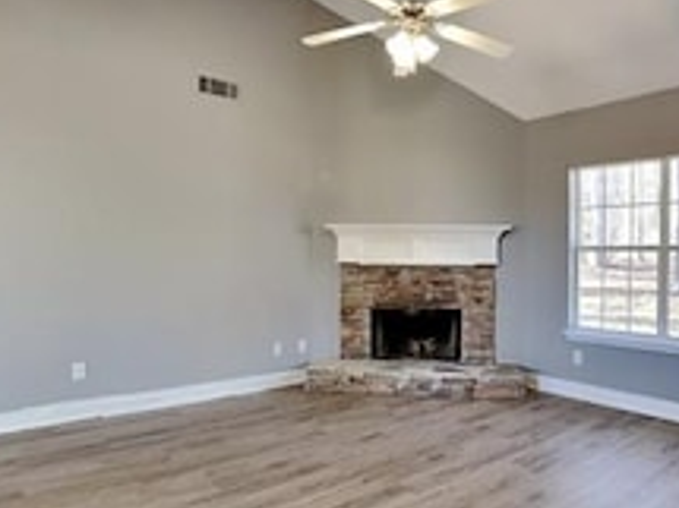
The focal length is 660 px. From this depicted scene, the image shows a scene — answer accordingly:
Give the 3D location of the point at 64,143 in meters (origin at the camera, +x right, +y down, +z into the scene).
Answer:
(-1.91, -0.78, 5.09)

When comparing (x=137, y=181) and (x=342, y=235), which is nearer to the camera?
(x=137, y=181)

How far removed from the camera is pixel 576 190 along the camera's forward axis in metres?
5.64

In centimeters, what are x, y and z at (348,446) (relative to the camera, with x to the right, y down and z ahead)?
(11, 126, 431)

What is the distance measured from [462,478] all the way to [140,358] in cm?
290

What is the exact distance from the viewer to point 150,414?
5.27 m

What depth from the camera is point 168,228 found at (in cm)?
563

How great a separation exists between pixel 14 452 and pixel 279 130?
3.38 meters

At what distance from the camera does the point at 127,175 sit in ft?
17.7

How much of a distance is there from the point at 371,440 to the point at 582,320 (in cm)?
233

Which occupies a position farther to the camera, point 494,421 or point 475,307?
point 475,307

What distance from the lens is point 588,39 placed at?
4.73 m

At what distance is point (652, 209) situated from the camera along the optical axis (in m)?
5.08

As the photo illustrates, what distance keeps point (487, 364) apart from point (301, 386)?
5.78 ft

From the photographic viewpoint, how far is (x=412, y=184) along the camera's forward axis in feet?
20.9

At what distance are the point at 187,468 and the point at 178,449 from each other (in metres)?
0.41

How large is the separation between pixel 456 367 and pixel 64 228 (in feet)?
11.3

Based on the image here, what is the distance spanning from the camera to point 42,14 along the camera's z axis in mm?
4994

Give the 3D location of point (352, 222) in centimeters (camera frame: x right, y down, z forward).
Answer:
(20, -29, 655)

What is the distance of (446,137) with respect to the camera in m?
6.27
